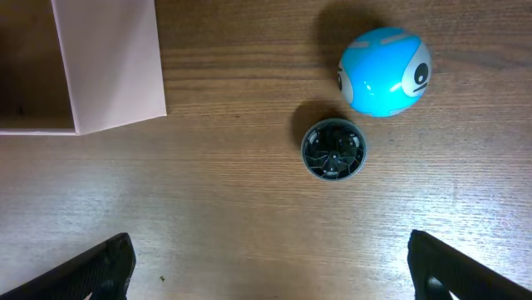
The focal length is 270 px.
<question>Compared with the spot now at the image centre, does the blue ball slip out of the picture earlier or later when the camera turns right?</question>
<answer>later</answer>
<question>Would the blue ball have a bigger row number than the black disc in an image array where row 0 is the top?</question>
<answer>no</answer>
